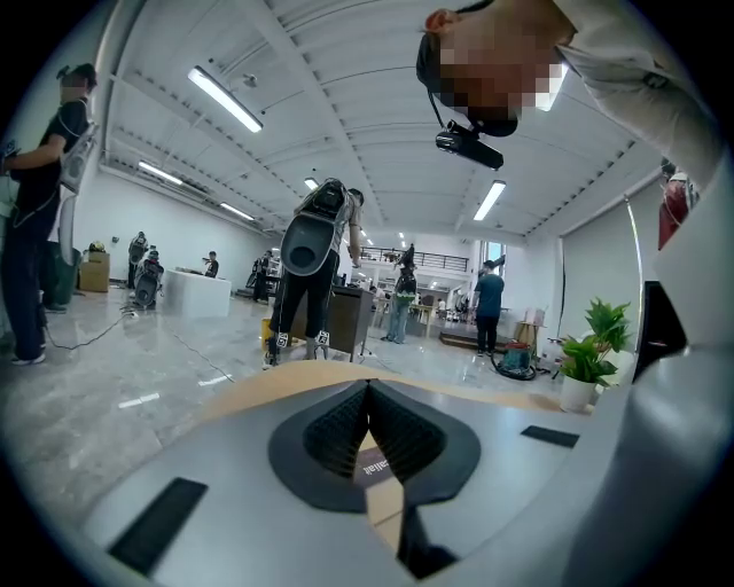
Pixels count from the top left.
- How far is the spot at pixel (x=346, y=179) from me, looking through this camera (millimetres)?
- 3060 millimetres
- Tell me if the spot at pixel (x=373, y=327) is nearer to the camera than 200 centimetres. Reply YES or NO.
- NO
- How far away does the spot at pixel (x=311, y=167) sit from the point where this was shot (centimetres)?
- 277.9 centimetres
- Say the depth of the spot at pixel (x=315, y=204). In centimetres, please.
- 114.9 centimetres
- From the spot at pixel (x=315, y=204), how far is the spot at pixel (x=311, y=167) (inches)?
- 97.7 inches
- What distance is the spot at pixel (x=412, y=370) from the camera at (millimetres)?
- 1796 millimetres
